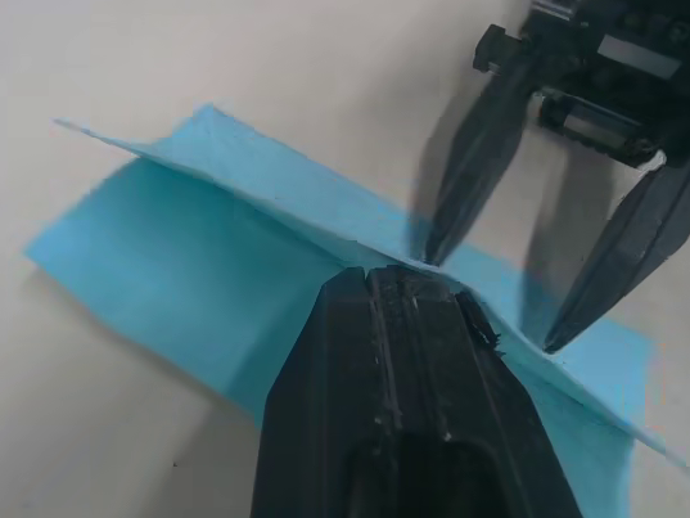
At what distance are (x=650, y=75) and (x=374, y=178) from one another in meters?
0.08

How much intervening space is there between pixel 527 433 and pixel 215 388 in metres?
0.06

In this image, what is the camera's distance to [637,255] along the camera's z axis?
11.6 cm

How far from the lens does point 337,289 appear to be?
0.08 meters

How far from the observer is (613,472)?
0.345 feet

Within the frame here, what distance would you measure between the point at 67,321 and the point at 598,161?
0.16m

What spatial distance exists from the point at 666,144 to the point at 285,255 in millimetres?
104

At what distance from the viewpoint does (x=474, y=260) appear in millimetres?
135

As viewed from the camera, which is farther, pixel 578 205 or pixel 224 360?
pixel 578 205

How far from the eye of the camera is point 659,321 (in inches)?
5.23

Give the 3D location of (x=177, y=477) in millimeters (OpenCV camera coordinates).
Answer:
(-32, 41, 96)

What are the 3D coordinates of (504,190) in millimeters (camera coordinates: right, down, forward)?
(47, -20, 150)

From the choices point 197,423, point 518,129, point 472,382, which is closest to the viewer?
point 472,382

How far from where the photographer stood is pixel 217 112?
144 millimetres

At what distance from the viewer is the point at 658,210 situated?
120 millimetres

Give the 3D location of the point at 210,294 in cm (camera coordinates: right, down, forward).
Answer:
(-2.9, 0.8, 10.9)

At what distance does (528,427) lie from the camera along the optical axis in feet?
0.20

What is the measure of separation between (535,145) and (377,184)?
0.195ft

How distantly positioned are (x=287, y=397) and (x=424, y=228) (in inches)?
3.16

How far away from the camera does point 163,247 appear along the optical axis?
112mm

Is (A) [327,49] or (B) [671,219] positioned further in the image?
(A) [327,49]

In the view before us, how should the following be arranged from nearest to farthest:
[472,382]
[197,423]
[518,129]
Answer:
1. [472,382]
2. [197,423]
3. [518,129]
